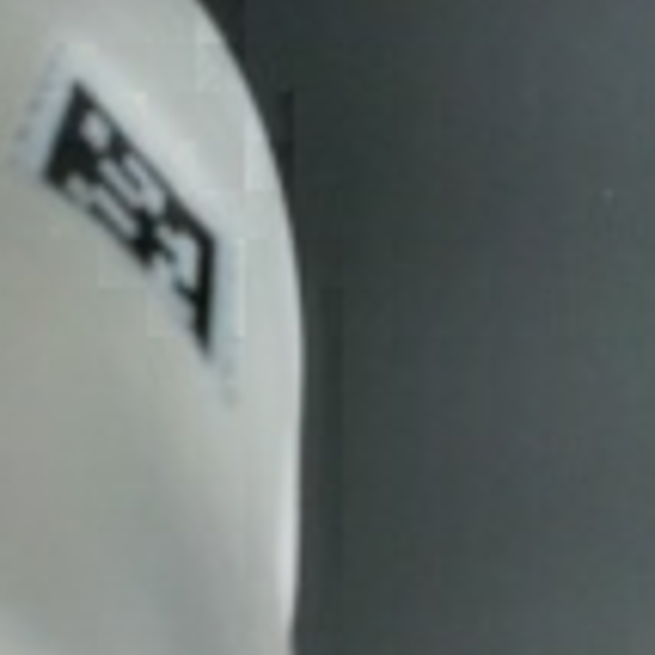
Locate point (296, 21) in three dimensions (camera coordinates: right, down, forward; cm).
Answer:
(-0.5, -2.8, 15.6)

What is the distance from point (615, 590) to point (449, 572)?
0.031m

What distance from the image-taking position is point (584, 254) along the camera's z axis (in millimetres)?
170

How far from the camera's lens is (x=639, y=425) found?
17.7 centimetres

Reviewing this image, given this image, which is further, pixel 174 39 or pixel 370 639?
pixel 370 639

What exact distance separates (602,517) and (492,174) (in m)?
0.043

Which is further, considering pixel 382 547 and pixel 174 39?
pixel 382 547

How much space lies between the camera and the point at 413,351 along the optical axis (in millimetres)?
169

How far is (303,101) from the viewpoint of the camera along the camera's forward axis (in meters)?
0.158

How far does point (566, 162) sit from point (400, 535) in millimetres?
46

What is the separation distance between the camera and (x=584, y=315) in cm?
17.2

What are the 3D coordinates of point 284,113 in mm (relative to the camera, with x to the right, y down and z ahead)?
(-7, -20, 158)

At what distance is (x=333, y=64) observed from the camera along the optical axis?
158 millimetres

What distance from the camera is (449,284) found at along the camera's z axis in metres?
0.168

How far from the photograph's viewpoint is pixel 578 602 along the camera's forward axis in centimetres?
18.2

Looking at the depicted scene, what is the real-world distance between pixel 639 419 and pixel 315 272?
61 millimetres

